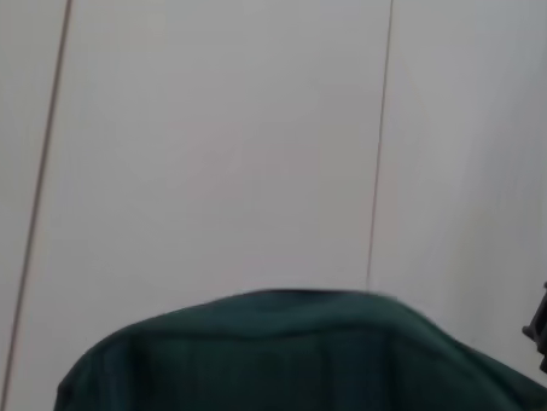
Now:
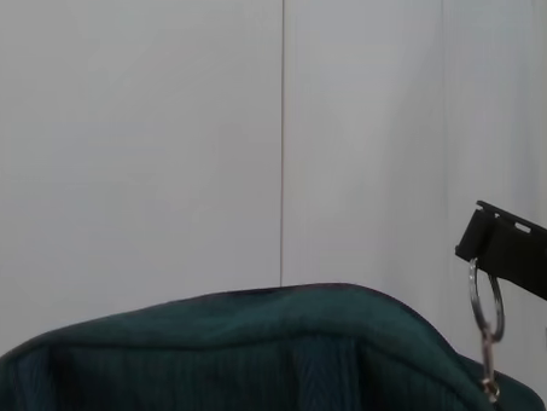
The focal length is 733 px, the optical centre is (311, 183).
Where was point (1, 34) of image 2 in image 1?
[136, 55]
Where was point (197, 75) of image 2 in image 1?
[303, 101]
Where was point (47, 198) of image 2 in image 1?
[162, 205]
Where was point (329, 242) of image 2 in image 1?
[415, 269]
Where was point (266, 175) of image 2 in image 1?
[359, 200]
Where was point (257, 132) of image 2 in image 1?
[354, 158]
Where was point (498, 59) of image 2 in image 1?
out of view
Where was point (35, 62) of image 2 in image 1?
[162, 81]
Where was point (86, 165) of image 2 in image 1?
[197, 177]
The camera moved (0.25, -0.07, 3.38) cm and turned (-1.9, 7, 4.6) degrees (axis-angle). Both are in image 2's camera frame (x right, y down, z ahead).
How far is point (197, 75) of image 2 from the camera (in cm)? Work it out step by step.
In image 1: (303, 101)
Lens distortion: small
With the camera's turn undone = (303, 101) rotated by (1.9, -7, -4.6) degrees = (205, 80)
Disparity in x = 205 − 197 = 8 px, too small to triangulate
Depth by eye ≈ 68.1 cm
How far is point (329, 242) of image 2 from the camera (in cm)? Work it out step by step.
In image 1: (415, 269)
Lens distortion: small
With the camera's turn undone = (415, 269) rotated by (1.9, -7, -4.6) degrees = (330, 239)
Disparity in y = 239 − 242 = -3 px, too small to triangulate
Depth by eye ≈ 82.1 cm
